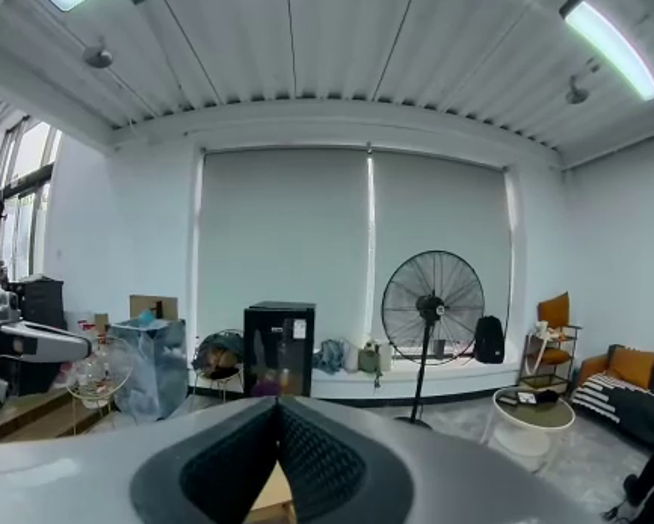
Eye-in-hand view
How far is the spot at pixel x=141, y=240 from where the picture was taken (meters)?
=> 1.75
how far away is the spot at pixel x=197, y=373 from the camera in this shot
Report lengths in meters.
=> 1.47
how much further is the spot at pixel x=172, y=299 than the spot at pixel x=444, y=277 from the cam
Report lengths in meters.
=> 0.25
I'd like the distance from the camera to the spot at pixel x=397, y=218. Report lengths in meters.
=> 2.21
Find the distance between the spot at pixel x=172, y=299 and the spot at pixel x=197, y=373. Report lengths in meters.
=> 0.74
